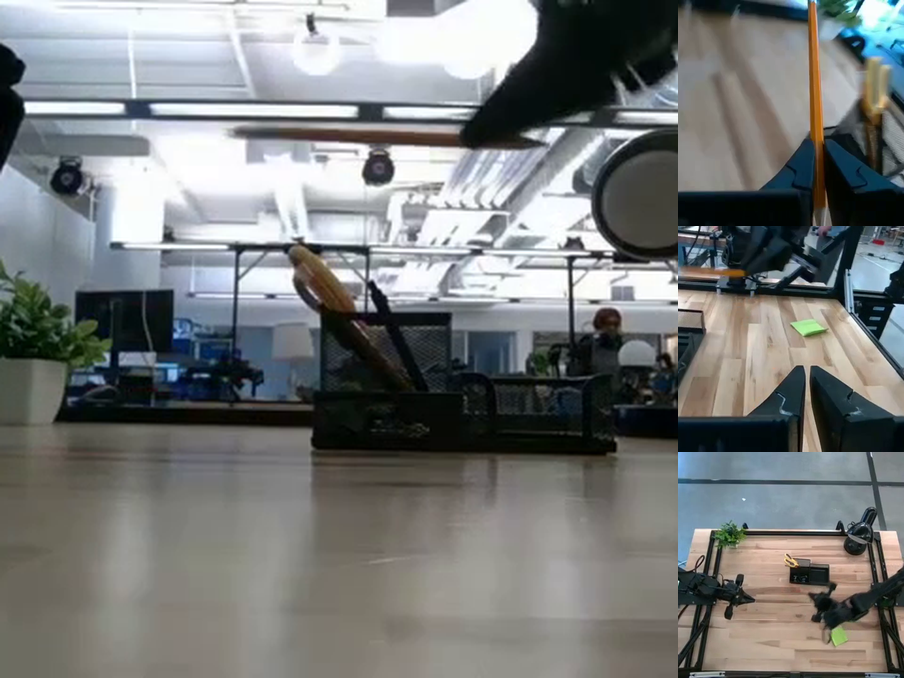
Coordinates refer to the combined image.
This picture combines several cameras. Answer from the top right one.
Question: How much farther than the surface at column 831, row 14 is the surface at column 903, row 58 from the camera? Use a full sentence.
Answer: The front-to-back separation from the surface at column 831, row 14 back to the surface at column 903, row 58 is 249.5 cm.

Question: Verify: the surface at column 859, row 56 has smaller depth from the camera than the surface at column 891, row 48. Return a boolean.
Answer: True

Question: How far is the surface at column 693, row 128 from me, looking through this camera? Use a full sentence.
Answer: The surface at column 693, row 128 lies at roughly 28.5 cm from the camera.

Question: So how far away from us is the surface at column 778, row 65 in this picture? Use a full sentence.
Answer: In camera coordinates, the surface at column 778, row 65 has a depth of 44.5 cm.

